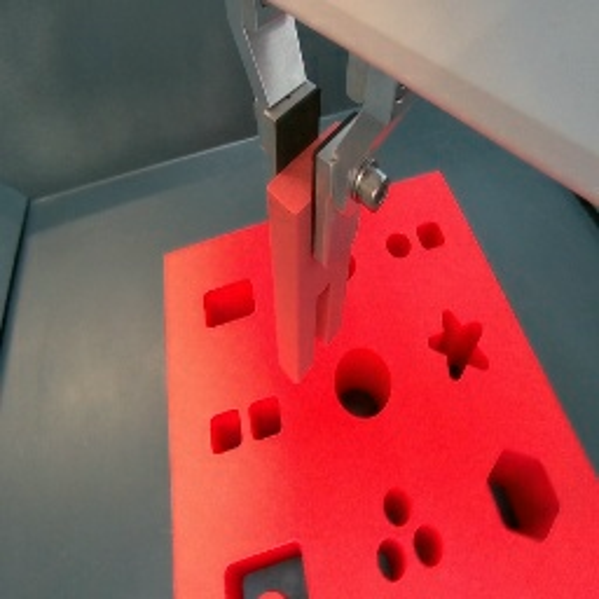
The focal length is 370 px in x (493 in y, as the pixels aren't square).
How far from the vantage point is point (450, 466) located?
203 millimetres

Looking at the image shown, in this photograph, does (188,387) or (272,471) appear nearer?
(272,471)

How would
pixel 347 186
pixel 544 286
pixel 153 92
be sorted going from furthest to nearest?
pixel 153 92 → pixel 544 286 → pixel 347 186

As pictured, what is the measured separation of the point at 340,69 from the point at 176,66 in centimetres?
16.9

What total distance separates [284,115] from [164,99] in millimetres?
299

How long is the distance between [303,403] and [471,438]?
0.323ft

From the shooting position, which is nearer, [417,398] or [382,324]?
[417,398]

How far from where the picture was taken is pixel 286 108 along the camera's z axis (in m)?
0.123

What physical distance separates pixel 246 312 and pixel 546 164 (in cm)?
23.9

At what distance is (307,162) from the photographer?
0.132 meters

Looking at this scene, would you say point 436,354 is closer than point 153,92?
Yes

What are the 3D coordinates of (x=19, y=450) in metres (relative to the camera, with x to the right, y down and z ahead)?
(-0.209, 0.087, 0.277)

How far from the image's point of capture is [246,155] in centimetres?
39.9

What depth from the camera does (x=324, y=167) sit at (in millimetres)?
114

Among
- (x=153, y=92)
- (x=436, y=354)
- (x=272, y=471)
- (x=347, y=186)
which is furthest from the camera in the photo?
(x=153, y=92)

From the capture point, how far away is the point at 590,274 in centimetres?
30.5

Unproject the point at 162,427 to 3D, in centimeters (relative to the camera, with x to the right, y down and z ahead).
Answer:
(-9.9, 7.3, 27.7)

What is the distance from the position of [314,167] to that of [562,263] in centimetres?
29.4

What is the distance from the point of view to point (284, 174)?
0.131 metres

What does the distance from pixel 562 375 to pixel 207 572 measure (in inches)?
10.55

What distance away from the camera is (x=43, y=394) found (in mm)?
296

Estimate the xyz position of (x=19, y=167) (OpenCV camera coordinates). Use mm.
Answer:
(-282, -103, 374)

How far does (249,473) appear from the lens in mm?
210
